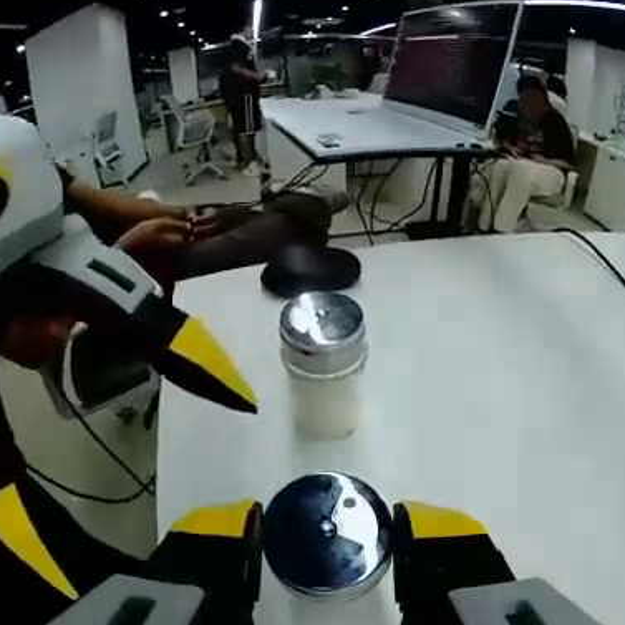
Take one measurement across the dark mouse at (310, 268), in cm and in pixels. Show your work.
Physical span: about 10.1 cm
Edge pixels: (260, 277), (358, 261)
Apparent span = sqrt((358 - 260)^2 + (277 - 261)^2) = 99 px
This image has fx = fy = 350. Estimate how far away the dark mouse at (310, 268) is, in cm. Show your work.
Distance = focal length * physical span / apparent span = 350 * 10.1 / 99 = 35.7 cm
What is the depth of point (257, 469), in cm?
20.9
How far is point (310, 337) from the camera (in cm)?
16.8
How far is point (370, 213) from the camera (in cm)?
204.5
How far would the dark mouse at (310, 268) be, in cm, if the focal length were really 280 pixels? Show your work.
Distance = focal length * physical span / apparent span = 280 * 10.1 / 99 = 28.6 cm
